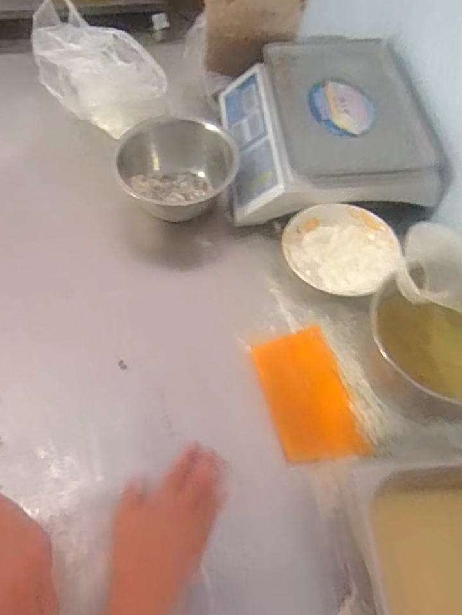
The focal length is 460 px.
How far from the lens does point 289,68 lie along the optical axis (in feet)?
2.81

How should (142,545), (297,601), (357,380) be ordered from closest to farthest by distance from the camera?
(142,545), (297,601), (357,380)

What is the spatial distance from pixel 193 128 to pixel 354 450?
1.888 feet

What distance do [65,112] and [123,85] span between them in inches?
11.73

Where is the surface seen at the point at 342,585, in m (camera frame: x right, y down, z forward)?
(0.130, 0.325, 0.540)

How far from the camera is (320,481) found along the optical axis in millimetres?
590

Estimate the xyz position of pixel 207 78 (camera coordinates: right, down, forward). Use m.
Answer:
(-0.050, -0.469, 0.955)

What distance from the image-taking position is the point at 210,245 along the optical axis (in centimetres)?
81.3

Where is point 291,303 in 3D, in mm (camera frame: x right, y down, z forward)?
(93, -7, 722)

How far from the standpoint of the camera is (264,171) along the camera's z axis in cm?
77.7

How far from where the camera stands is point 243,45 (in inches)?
35.37

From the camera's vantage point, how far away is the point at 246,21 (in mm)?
853

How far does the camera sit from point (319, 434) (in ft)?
2.06

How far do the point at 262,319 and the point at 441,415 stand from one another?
0.27 meters

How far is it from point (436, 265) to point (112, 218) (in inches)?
23.19

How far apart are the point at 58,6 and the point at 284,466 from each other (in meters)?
0.89

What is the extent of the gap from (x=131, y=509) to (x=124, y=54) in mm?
754

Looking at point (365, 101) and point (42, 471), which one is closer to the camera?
point (42, 471)

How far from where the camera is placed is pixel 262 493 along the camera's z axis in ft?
1.99

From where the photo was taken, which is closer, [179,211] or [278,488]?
[278,488]

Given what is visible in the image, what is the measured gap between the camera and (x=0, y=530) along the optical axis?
1.050 ft

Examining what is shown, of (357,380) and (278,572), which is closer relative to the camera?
(278,572)

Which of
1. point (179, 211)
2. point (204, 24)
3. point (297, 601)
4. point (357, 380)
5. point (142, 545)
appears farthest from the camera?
point (204, 24)
